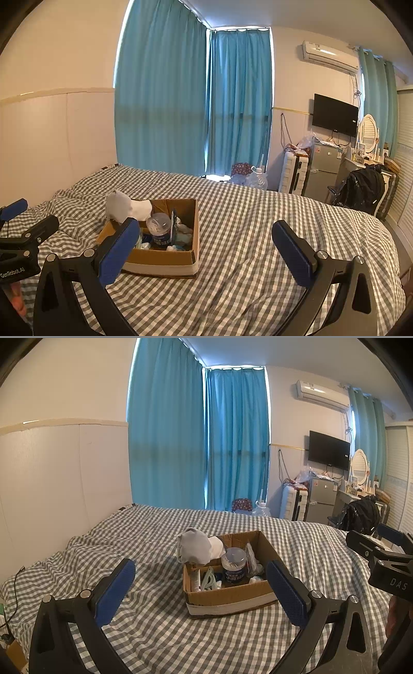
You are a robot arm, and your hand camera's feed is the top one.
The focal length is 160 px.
Input: Depth reading at the spot at pixel column 184, row 155, in feet?
Output: 6.2
Input: Which one is closer up, the spot at pixel column 268, row 276 or the spot at pixel column 185, row 160?
Output: spot at pixel column 268, row 276
Input: Please report the distance between the lens and the spot at pixel column 251, row 107. Measure in feet.
Output: 6.9
